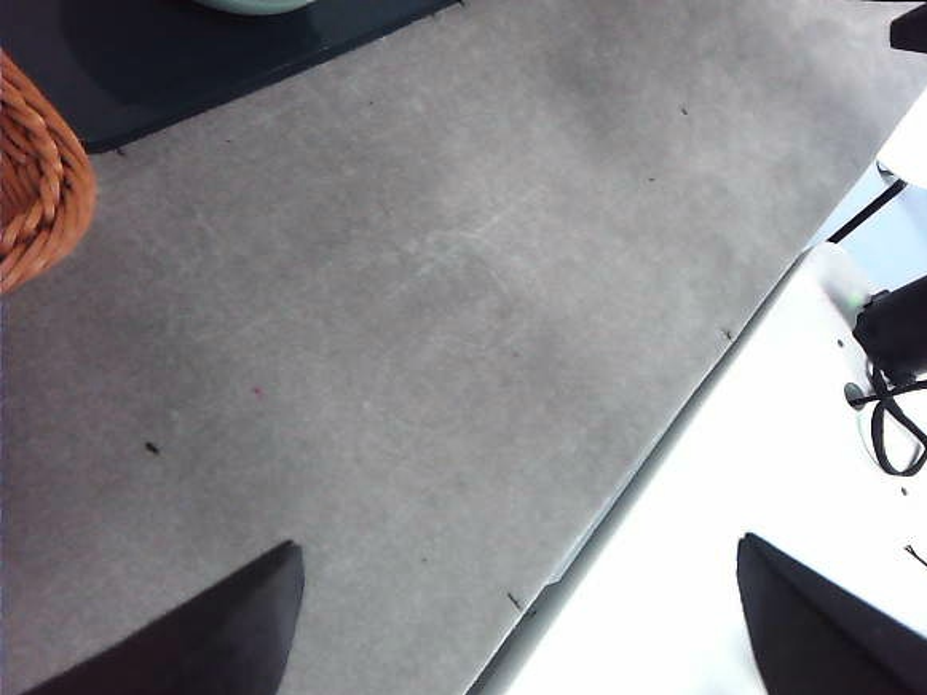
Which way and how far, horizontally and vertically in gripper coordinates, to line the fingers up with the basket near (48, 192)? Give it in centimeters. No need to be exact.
It's 14 cm left and 5 cm up in the gripper's frame.
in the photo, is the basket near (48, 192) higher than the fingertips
Yes.
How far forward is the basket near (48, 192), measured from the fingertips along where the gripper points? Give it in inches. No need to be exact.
5 in forward.
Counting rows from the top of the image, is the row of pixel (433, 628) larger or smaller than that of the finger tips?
The row number is larger for pixel (433, 628).
